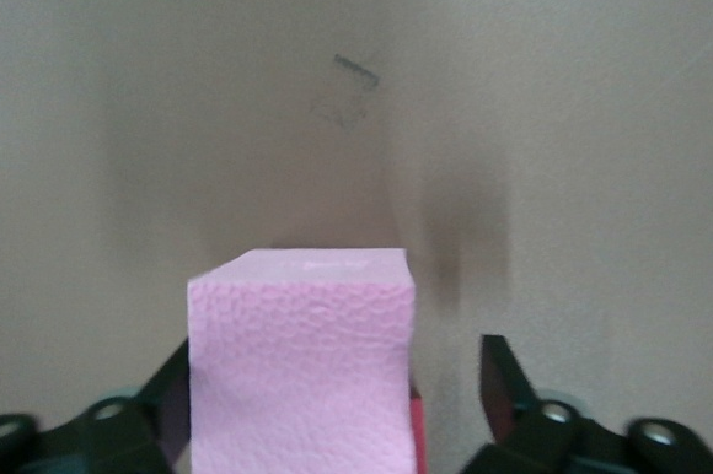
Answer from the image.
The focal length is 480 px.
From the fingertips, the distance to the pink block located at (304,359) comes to 4.2 centimetres.
